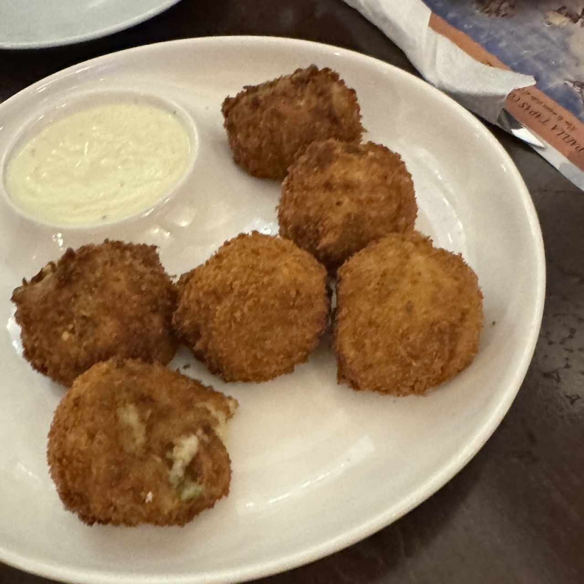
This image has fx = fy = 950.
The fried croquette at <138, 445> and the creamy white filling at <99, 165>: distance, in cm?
12.0

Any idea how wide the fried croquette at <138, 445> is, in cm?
4.5

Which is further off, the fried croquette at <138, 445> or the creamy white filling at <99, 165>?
creamy white filling

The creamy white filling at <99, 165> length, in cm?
6.4

